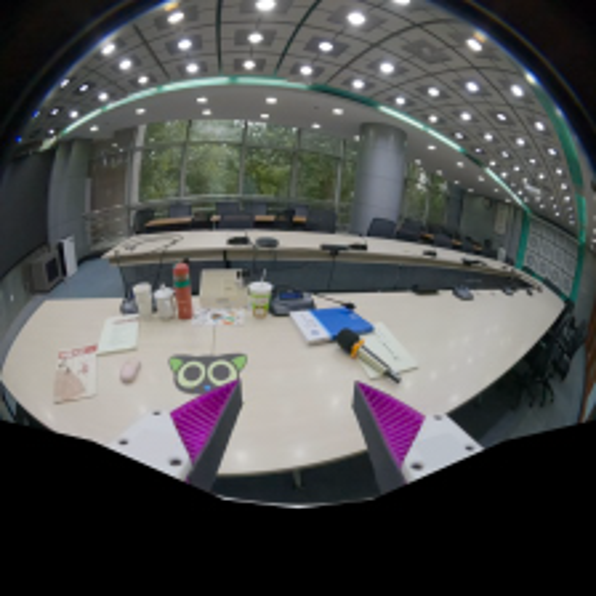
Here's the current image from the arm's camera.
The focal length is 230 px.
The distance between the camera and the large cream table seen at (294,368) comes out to 0.69 m.
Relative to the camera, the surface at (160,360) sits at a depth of 0.62 m.
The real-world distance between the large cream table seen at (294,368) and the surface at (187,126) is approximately 5.76 m.
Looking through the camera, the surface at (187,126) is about 3.76 m away.
